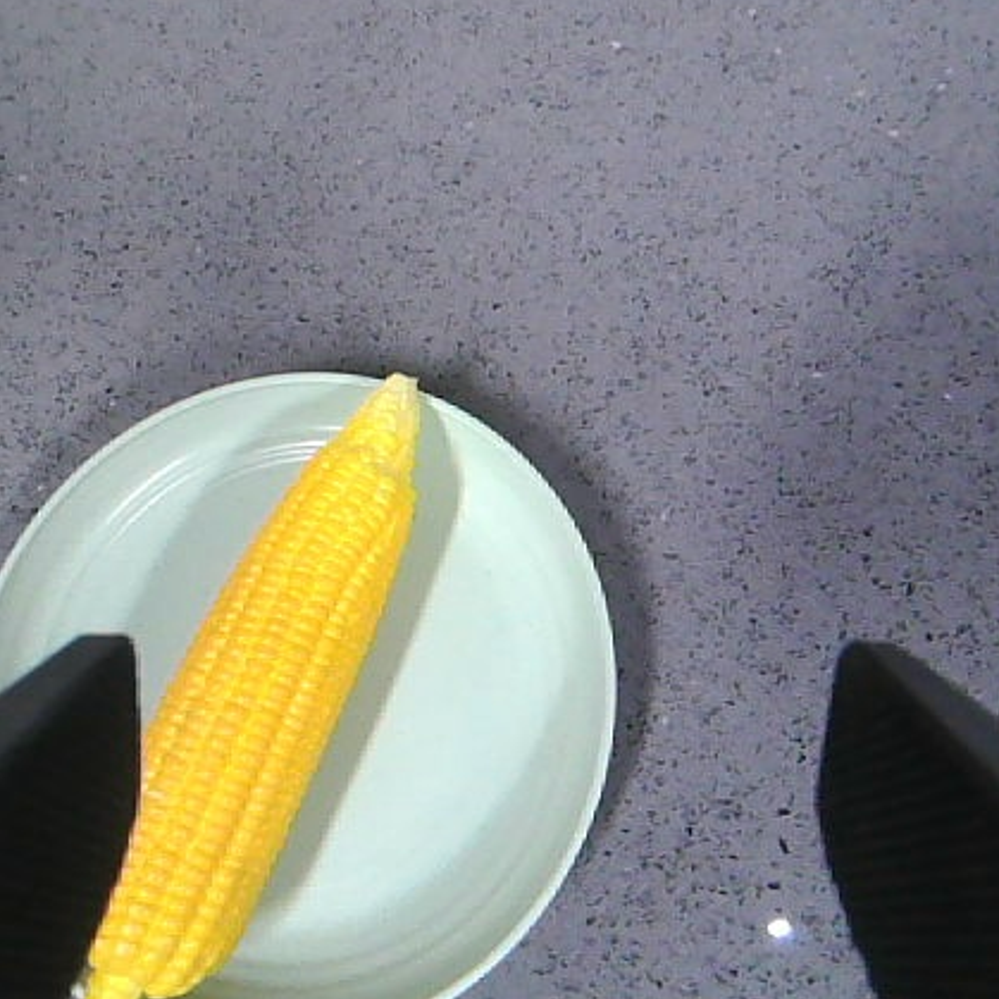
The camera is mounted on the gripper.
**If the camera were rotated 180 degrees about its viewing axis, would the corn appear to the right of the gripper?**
yes

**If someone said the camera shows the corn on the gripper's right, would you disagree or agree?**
disagree

